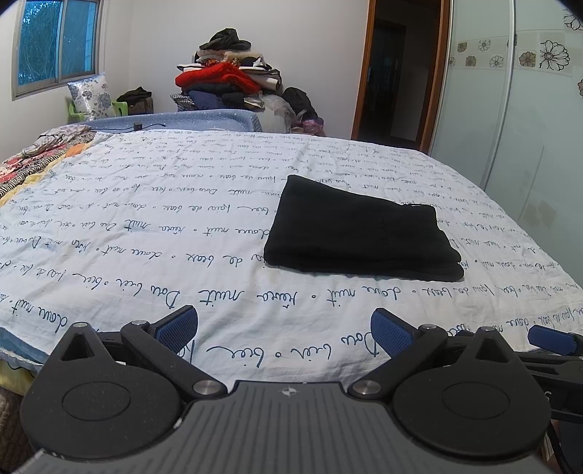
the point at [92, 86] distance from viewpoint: 1.67 m
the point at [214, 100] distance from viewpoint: 1.83 m
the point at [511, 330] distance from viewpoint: 0.23 m
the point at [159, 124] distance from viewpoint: 1.26 m
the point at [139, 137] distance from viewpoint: 0.82 m
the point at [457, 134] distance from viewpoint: 1.22 m
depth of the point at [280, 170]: 0.58 m
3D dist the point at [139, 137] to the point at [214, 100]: 1.23 m
